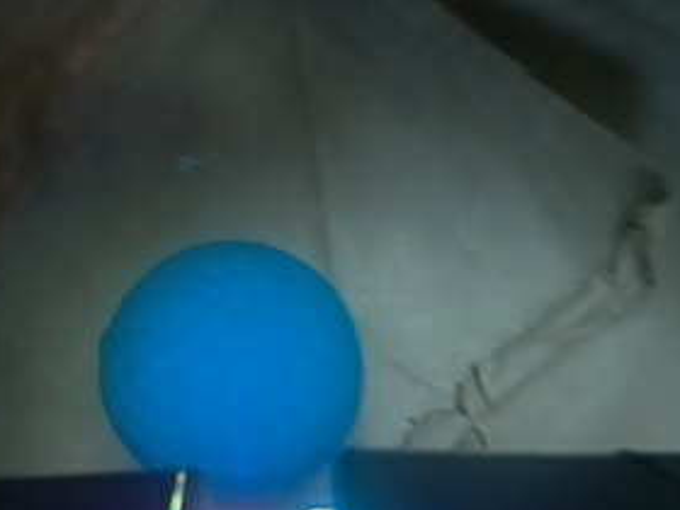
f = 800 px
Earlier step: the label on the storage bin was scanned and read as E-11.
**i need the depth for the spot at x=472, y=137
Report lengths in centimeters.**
The camera's distance to the spot at x=472, y=137 comes out to 14.8 centimeters.

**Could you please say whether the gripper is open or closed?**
It is open

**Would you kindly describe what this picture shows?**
A bright blue ball sits near the gripper's dark jaws, in front of a dim, greyish surface with creases and a wrinkled strip on the right.

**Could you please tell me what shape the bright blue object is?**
Round

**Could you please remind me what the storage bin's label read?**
The storage bin's label read E-11.

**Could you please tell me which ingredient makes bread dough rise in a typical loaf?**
Yeast

